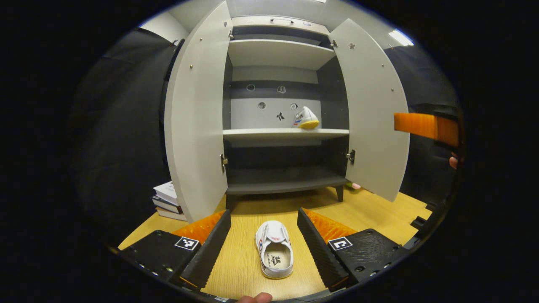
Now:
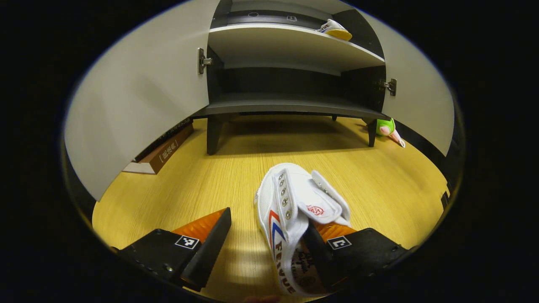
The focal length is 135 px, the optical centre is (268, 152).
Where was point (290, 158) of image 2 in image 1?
[277, 216]
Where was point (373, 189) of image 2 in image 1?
hidden
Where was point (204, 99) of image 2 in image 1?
[225, 187]
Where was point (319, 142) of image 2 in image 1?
[300, 204]
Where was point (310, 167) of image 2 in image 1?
[290, 220]
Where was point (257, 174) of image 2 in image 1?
[257, 225]
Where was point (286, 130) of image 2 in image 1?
[278, 195]
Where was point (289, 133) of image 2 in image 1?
[280, 198]
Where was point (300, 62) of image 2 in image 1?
[287, 141]
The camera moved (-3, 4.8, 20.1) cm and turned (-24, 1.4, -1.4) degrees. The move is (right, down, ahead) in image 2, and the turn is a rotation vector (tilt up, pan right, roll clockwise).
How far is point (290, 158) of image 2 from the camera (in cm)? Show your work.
In image 1: (277, 216)
Lens distortion: too large to triangulate
Depth by eye ≈ 29.5 cm
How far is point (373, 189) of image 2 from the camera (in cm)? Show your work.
In image 1: hidden, so can't triangulate
Depth by eye ≈ 19.6 cm
